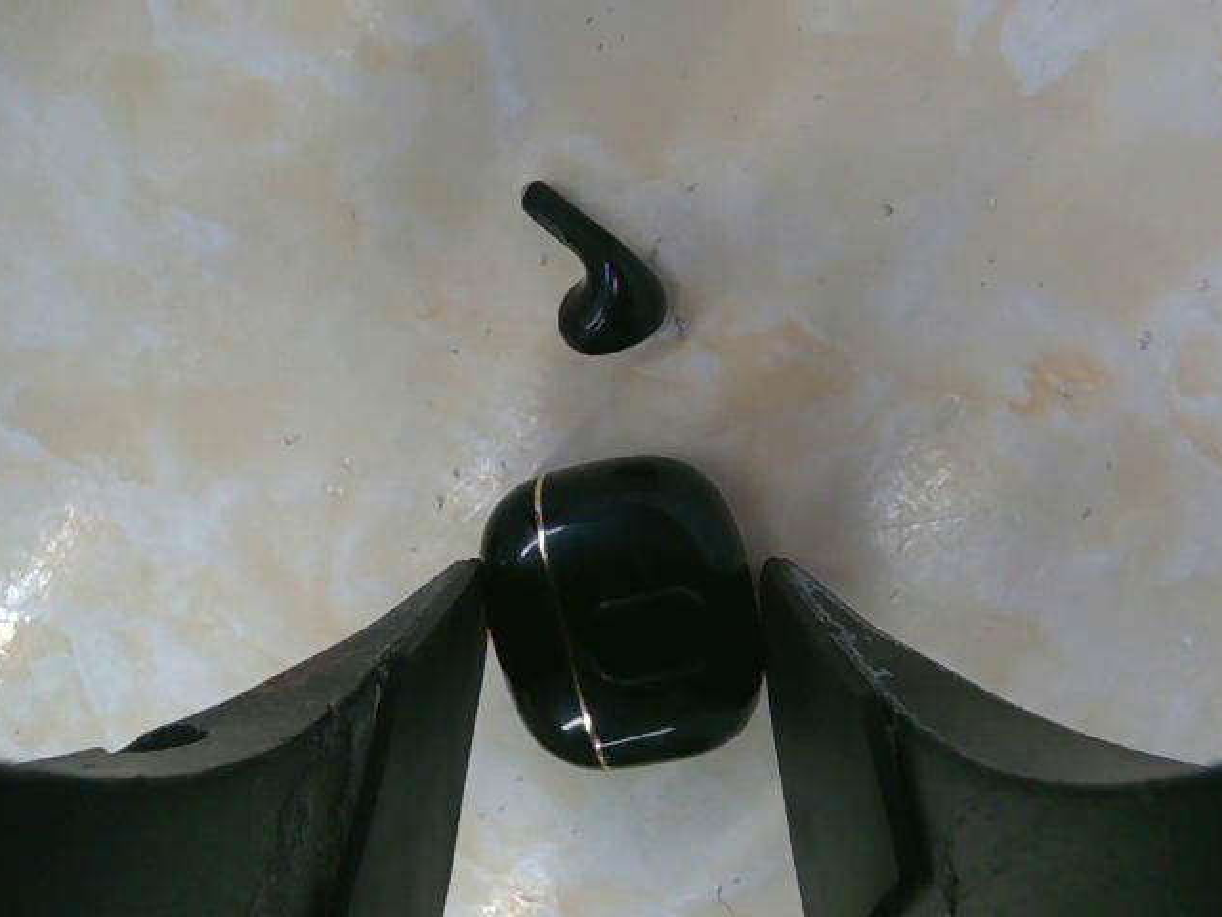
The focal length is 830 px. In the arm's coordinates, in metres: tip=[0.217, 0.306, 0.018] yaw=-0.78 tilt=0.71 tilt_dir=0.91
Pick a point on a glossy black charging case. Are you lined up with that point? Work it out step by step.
Glossy black charging case: at (613, 558)
Spot straight below the gripper: (623, 578)
Gap right in the image: about 0.001 m
Gap up in the image: about 0.008 m
Image right, in the arm's axes = (cos(yaw), sin(yaw)) = (cos(-0.78), sin(-0.78)) = (0.711, -0.703)
Image up, in the arm's axes = (-sin(yaw), cos(yaw)) = (0.703, 0.711)
Move = gap right * image right + gap up * image up = 0.001 * (0.711, -0.703) + 0.008 * (0.703, 0.711) = (0.006, 0.005) m
Goal = tip + move = (0.217, 0.306) + (0.006, 0.005) = (0.223, 0.311) m
Length of the move = sqrt(0.006^2 + 0.005^2) = 0.008 m
Lined up (within 0.02 m)? 0.008 < 0.02, so yes
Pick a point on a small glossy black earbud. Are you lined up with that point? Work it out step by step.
Small glossy black earbud: at (613, 306)
Spot straight below the gripper: (623, 578)
Gap right in the image: about 0.000 m
Gap up in the image: about 0.047 m
Image right, in the arm's axes = (cos(yaw), sin(yaw)) = (cos(-0.78), sin(-0.78)) = (0.711, -0.703)
Image up, in the arm's axes = (-sin(yaw), cos(yaw)) = (0.703, 0.711)
Move = gap right * image right + gap up * image up = 0.000 * (0.711, -0.703) + 0.047 * (0.703, 0.711) = (0.033, 0.033) m
Goal = tip + move = (0.217, 0.306) + (0.033, 0.033) = (0.250, 0.339) m
Length of the move = sqrt(0.033^2 + 0.033^2) = 0.047 m
Lined up (within 0.02 m)? 0.047 >= 0.02, so no
